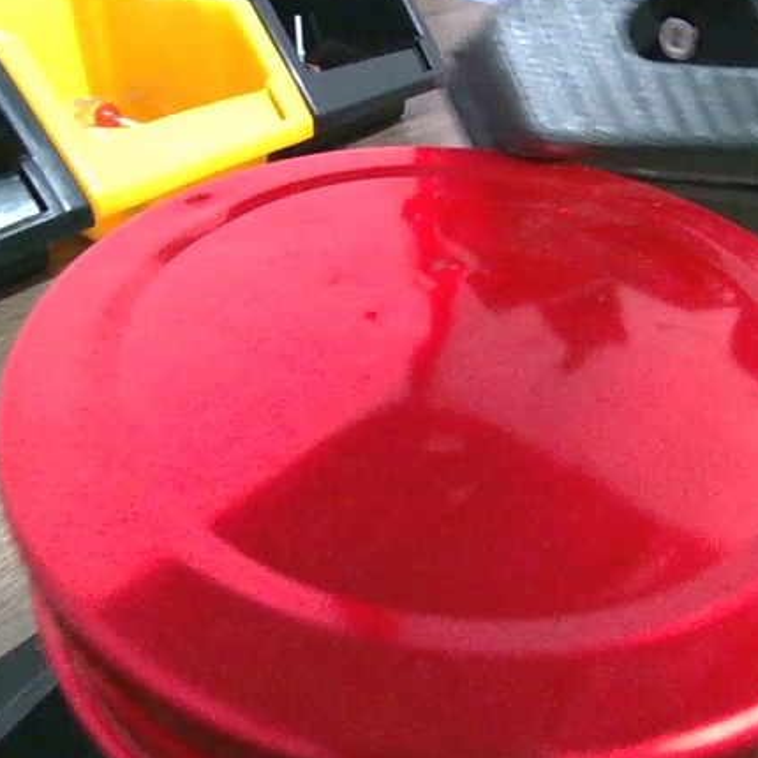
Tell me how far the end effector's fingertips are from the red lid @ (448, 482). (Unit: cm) About 5.2 cm.
